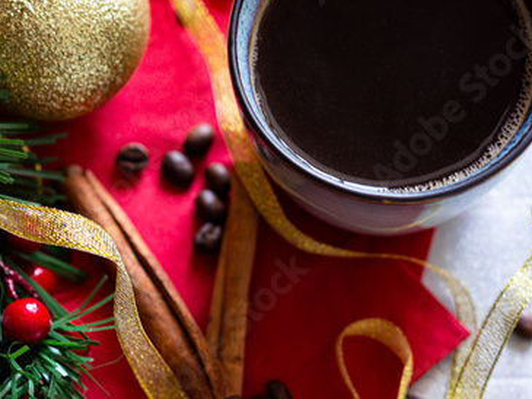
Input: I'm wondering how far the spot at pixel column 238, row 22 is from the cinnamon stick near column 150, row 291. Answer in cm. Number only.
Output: 8.7
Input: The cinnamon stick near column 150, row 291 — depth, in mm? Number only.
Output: 336
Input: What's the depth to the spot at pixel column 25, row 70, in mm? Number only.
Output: 322
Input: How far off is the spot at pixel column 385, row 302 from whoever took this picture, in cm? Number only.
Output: 34.1
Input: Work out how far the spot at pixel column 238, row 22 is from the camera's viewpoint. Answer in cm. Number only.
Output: 29.9
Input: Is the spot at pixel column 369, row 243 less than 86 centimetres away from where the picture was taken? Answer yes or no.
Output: yes
